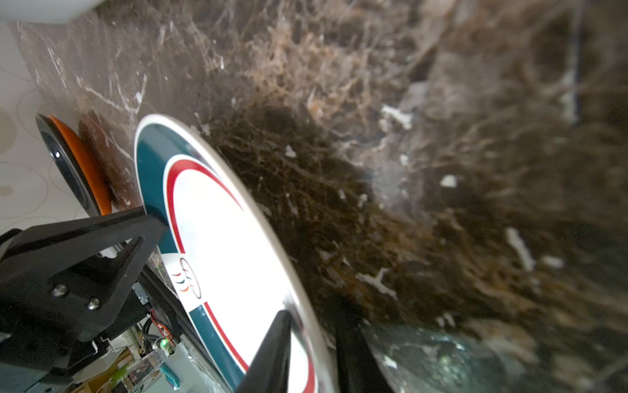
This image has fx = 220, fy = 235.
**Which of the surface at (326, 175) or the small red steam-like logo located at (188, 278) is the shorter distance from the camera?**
surface at (326, 175)

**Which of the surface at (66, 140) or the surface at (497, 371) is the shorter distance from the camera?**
surface at (497, 371)

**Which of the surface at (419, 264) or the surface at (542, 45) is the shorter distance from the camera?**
surface at (542, 45)

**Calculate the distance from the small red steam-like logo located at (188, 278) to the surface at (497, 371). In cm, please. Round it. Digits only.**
19

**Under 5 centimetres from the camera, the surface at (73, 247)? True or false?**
false

